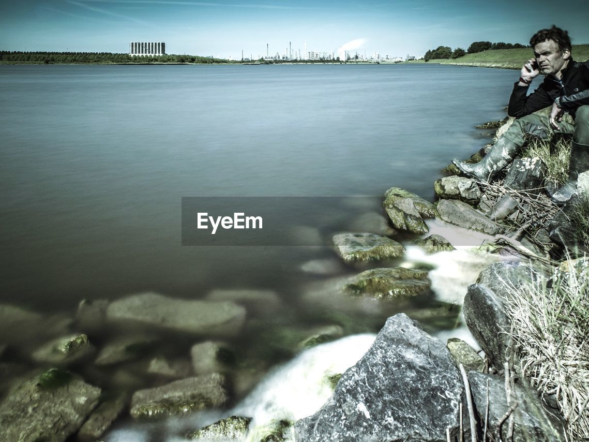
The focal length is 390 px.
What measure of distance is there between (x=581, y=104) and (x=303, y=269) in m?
4.52

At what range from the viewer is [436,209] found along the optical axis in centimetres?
741

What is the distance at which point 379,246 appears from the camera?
613 centimetres

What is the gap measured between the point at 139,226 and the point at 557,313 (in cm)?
678

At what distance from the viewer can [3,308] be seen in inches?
198

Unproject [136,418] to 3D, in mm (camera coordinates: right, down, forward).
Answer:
(-1448, 1809, 3500)

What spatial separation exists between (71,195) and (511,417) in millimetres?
9411

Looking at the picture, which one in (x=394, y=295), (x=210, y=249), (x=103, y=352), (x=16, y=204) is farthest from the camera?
(x=16, y=204)

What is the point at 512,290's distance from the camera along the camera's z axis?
344 centimetres

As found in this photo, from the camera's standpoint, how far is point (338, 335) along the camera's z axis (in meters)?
4.57

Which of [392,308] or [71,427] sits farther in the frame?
[392,308]

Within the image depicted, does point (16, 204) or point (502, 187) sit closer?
point (502, 187)

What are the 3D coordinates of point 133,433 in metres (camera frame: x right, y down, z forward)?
(-1.43, 1.89, 3.40)

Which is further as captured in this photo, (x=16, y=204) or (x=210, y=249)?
(x=16, y=204)

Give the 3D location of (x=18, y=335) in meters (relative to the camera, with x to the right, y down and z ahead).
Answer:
(-3.29, 1.36, 4.52)

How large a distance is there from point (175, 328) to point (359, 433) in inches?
111

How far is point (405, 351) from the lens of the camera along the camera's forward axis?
119 inches

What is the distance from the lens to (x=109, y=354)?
4.23m

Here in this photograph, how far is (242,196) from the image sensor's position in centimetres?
925

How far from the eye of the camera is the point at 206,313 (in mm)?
4931

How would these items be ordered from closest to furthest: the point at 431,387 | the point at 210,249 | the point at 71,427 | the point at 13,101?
the point at 431,387 → the point at 71,427 → the point at 210,249 → the point at 13,101

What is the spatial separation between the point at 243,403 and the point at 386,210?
5.08m

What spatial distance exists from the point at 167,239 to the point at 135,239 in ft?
1.89
